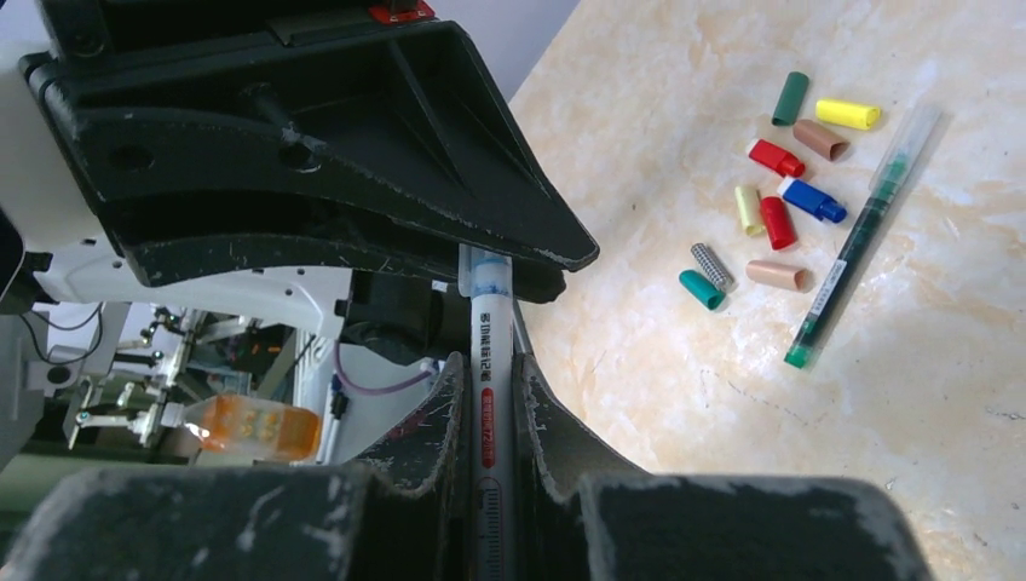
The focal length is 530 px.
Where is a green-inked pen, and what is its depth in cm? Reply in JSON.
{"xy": [921, 120], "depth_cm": 25.3}
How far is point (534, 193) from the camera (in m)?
0.14
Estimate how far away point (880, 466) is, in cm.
23.2
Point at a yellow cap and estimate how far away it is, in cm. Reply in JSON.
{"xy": [846, 114], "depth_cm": 28.0}
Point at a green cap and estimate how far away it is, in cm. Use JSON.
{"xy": [696, 283], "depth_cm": 32.8}
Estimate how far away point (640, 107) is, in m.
0.43
